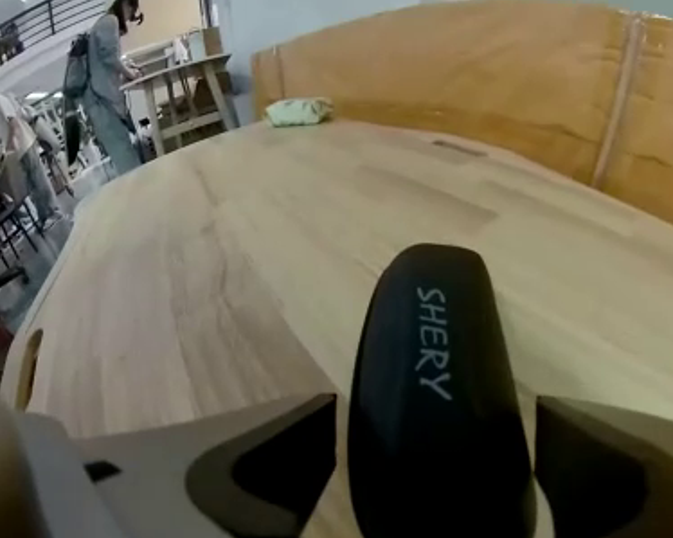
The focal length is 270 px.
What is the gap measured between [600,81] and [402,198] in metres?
0.334

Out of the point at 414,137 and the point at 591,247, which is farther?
the point at 414,137

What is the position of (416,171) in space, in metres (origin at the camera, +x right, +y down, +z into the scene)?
(0.108, -0.139, 0.358)

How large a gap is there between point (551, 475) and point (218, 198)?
45.5 centimetres

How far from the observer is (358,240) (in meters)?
0.259

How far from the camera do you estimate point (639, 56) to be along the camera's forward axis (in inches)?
5.54

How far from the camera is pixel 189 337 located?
8.25 inches

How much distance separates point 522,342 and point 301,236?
0.222 meters

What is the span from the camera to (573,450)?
0.057 metres

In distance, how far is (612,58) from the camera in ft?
0.569

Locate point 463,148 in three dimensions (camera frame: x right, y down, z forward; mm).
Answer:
(211, -216, 411)

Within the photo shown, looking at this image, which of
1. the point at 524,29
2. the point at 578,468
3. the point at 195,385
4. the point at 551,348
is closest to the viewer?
the point at 578,468

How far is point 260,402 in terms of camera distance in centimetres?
16.0

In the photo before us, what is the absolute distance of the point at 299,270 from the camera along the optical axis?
0.241 metres

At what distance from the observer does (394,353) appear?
108 mm

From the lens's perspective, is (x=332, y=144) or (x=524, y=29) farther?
(x=332, y=144)

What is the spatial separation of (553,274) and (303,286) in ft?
0.683

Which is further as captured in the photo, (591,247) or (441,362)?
(591,247)

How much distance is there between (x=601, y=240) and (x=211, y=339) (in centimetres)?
36.7

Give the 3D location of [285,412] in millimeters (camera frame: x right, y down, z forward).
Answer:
(-21, 52, 98)

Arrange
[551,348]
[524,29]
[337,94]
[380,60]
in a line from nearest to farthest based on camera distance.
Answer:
[551,348]
[524,29]
[380,60]
[337,94]

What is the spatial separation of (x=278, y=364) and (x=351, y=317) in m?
0.058

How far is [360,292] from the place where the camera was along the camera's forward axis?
20.7cm
